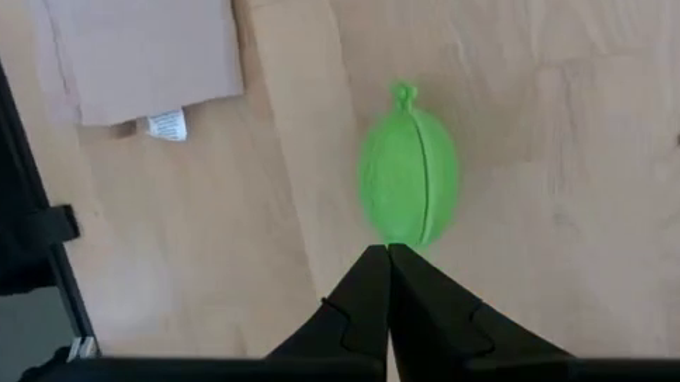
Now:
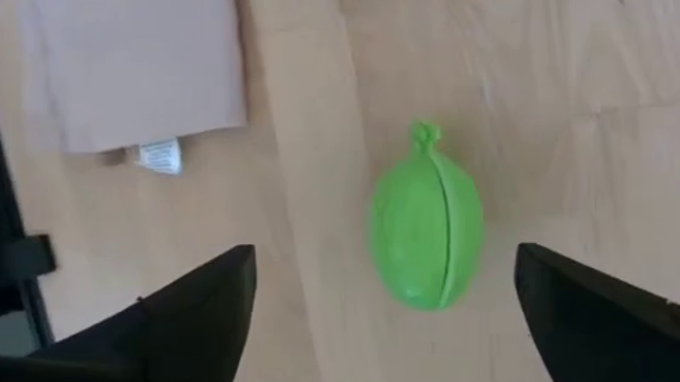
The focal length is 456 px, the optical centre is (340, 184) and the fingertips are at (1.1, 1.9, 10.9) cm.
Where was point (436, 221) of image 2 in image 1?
[415, 169]
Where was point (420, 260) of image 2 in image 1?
[403, 204]
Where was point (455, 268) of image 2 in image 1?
[434, 210]
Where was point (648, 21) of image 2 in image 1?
out of view
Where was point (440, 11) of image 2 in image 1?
out of view
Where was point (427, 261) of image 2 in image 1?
[409, 205]
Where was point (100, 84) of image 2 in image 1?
[108, 63]
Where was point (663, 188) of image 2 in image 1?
[620, 131]
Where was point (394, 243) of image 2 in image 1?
[379, 191]
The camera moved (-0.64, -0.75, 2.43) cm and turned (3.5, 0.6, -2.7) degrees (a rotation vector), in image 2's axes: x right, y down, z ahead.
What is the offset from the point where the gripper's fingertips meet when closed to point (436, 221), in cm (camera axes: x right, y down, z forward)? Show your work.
Same point in image 1: (415, 169)
Lens distortion: small
Corrected for the turn = (415, 169) rotated by (-3.5, -0.6, 2.7) degrees = (410, 200)
Shift in x = 410 - 436 = -26 px
Pixels from centre = 410 - 340 = 70 px
Depth = (focal length * move right - pixels from centre * move ahead) / shift = (456 * (-0.64) - 70 * 2.43) / (-26) = (-291.84 - 170.1) / (-26) = -461.94 / (-26) = 17.8 cm
Right of the camera = (x - centre x) * depth / focal length = (436 - 340) * 17.8 / 456 = 3.7 cm
Down from the camera = (y - centre y) * depth / focal length = (221 - 184) * 17.8 / 456 = 1.4 cm
Offset = (right, down, depth) - fingertips = (3.7, 1.4, 17.8) - (1.1, 1.9, 10.9) = (2.6, -0.5, 6.9) cm
If I closed now, would that point be between the fingertips? no
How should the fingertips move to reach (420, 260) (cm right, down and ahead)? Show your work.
Same point in image 1: (403, 204)
Lens distortion: small
Corrected for the turn = (403, 204) rotated by (-3.5, -0.6, 2.7) degrees = (397, 235)
Shift in y = 235 - 260 = -25 px
Pixels from centre = 235 - 184 = 51 px
Depth = (focal length * move down - pixels from centre * move ahead) / shift = (456 * (-0.75) - 51 * 2.43) / (-25) = (-342 - 123.93) / (-25) = -465.93 / (-25) = 18.6 cm
Right of the camera = (x - centre x) * depth / focal length = (420 - 340) * 18.6 / 456 = 3.3 cm
Down from the camera = (y - centre y) * depth / focal length = (260 - 184) * 18.6 / 456 = 3.1 cm
Offset = (right, down, depth) - fingertips = (3.3, 3.1, 18.6) - (1.1, 1.9, 10.9) = (2.2, 1.2, 7.7) cm
If I closed now, would that point be between the fingertips? no
